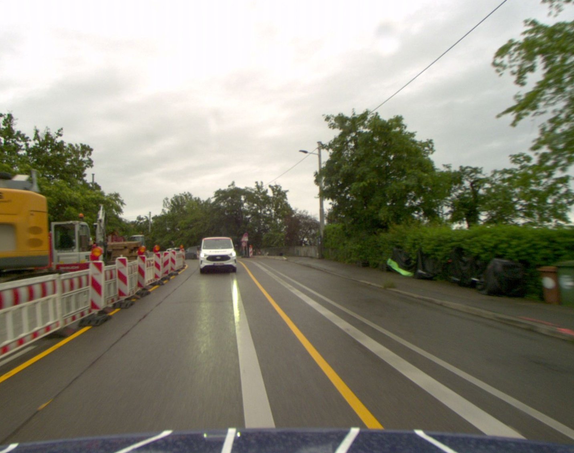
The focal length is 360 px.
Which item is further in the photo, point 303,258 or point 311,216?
point 311,216

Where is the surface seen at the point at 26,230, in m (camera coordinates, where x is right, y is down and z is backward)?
(-5.09, 0.06, -6.41)

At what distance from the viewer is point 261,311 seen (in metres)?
8.90

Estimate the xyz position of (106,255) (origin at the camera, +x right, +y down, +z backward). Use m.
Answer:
(-6.88, 1.10, -12.88)

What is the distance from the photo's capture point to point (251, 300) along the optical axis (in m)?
10.5

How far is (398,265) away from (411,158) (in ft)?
25.1

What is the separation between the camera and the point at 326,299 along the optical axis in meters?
10.8

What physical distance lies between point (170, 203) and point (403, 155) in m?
59.7

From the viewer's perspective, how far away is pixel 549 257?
32.9 ft

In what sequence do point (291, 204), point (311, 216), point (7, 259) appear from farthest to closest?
point (291, 204) → point (311, 216) → point (7, 259)

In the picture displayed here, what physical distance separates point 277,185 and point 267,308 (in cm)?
4285

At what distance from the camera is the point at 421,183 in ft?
60.0

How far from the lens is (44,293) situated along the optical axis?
551cm

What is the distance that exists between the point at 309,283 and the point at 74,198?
16729mm

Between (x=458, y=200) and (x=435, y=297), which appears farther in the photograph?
(x=458, y=200)

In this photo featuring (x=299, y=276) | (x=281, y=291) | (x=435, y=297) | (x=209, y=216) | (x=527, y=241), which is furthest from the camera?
(x=209, y=216)

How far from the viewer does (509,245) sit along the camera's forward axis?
1007cm

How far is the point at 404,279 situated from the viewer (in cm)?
1473

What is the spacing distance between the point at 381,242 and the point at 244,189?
3633cm

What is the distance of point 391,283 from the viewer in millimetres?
13657

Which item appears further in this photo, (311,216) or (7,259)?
(311,216)

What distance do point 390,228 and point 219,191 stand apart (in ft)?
123

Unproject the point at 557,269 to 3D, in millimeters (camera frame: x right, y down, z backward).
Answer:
(6591, 1108, -10187)
